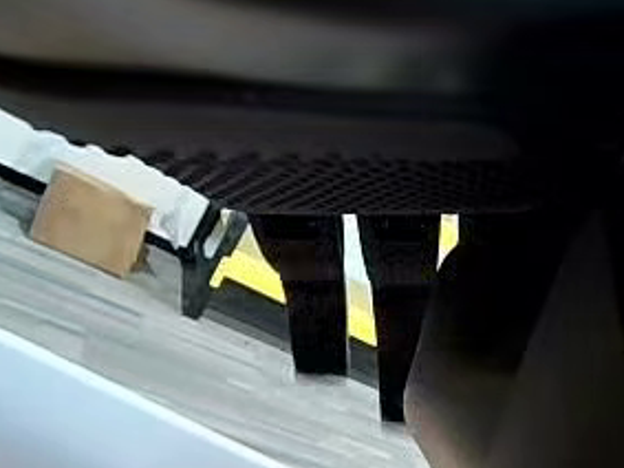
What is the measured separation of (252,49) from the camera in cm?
6.8

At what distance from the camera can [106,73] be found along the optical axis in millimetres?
72

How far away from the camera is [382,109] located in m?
0.067

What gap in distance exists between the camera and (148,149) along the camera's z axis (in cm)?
7.7

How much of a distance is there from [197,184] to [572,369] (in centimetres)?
5.1

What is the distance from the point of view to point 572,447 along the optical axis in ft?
0.218

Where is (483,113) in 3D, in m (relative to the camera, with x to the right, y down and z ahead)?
(0.016, -0.012, 0.066)

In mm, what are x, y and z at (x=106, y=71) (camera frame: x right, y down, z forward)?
(-19, -15, 72)

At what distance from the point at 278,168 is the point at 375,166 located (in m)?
0.011

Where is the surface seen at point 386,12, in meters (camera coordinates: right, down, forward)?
(0.007, -0.020, 0.064)

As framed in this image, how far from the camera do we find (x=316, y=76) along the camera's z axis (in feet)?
0.221

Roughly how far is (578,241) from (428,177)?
20 millimetres

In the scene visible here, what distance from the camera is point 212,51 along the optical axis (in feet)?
0.226

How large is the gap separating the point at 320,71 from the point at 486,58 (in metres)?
0.016

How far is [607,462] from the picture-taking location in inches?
2.47

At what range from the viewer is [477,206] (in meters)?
0.081

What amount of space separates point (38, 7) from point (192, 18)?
0.56 inches
